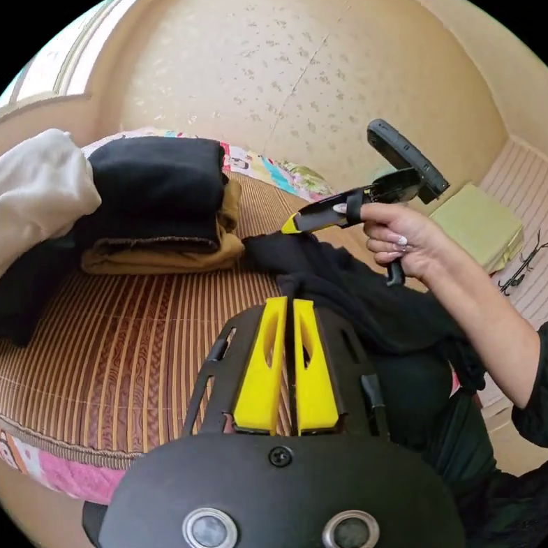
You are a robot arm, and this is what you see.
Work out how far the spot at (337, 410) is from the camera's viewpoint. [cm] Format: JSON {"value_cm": 5.6}
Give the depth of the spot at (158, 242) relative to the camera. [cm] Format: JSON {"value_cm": 21.8}
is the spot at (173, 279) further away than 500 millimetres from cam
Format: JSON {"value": false}
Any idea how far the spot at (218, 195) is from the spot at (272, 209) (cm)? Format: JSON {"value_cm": 38.0}
